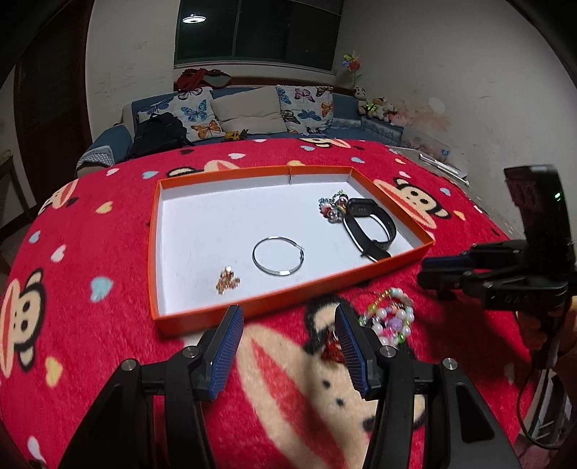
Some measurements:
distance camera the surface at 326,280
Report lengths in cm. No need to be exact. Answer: Close to 17 centimetres.
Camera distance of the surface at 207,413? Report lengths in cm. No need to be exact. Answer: That's 11 centimetres.
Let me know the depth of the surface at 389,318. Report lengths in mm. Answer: 173 millimetres, roughly.
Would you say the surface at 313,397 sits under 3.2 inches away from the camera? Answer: nope
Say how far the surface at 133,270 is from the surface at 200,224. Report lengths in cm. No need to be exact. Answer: The distance is about 9 centimetres.
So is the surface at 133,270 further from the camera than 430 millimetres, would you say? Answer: nope
